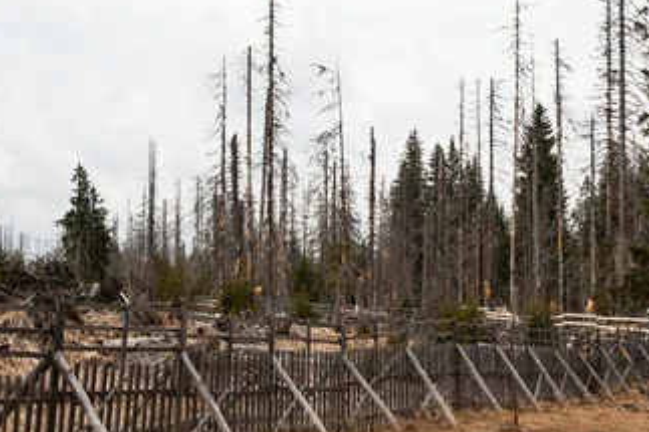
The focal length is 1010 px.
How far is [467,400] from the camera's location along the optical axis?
20613 mm

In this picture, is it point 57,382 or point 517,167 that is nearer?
point 57,382

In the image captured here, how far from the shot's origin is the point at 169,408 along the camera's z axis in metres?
13.0

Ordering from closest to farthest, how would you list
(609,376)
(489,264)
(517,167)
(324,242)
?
(609,376) < (517,167) < (489,264) < (324,242)

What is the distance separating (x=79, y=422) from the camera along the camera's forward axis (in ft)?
38.5

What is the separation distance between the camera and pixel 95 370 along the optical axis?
39.6 ft

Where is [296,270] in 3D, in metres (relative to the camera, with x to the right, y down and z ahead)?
(-1.64, 3.25, 61.48)

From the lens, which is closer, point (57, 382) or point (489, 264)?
point (57, 382)

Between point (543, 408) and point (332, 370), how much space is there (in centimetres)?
806

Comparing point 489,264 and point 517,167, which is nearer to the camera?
point 517,167

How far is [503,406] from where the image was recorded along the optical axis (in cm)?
2184

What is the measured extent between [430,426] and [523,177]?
131ft

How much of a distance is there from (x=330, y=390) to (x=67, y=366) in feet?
18.6

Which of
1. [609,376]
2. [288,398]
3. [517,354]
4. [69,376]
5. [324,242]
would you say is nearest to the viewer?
[69,376]

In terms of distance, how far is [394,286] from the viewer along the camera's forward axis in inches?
2634

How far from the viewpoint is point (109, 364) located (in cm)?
1229

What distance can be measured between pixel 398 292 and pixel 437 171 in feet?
30.6

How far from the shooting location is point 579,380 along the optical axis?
83.3 feet

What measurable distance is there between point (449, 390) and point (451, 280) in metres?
49.0

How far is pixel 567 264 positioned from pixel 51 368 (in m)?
60.0

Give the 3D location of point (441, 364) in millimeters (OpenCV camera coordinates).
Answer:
(2270, 2894, 19659)

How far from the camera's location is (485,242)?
215ft

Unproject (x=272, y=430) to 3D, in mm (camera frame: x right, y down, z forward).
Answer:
(-728, 3062, 14665)
